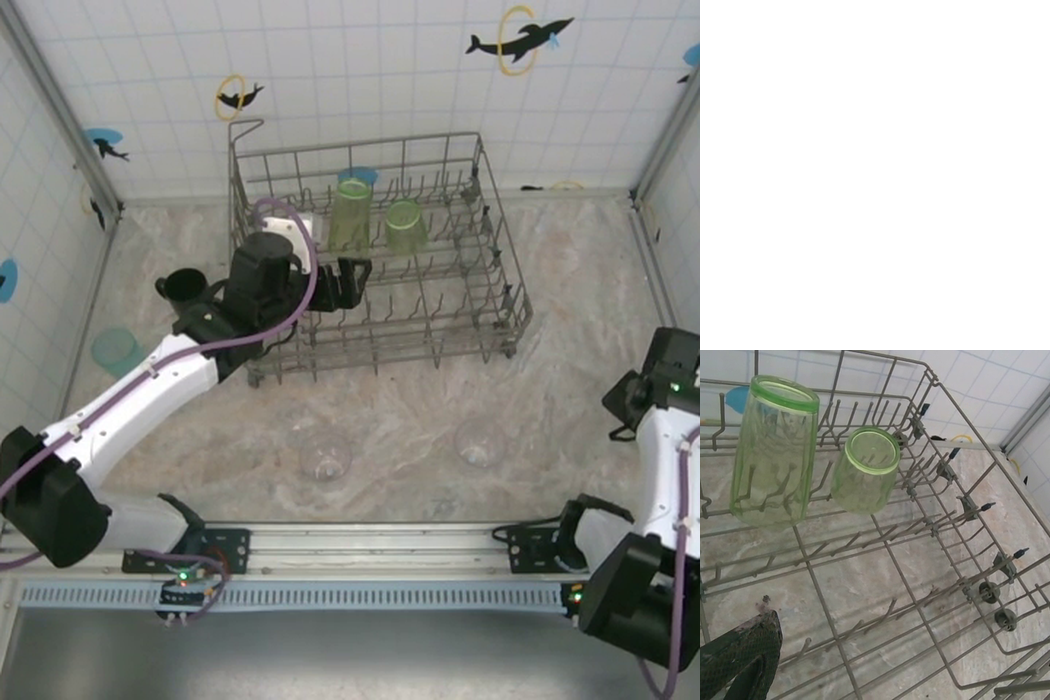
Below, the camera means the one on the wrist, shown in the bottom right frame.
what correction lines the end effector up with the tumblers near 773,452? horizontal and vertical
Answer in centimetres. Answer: left by 13.6 centimetres; up by 1.1 centimetres
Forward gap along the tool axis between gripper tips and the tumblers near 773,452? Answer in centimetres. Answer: approximately 20.1 centimetres
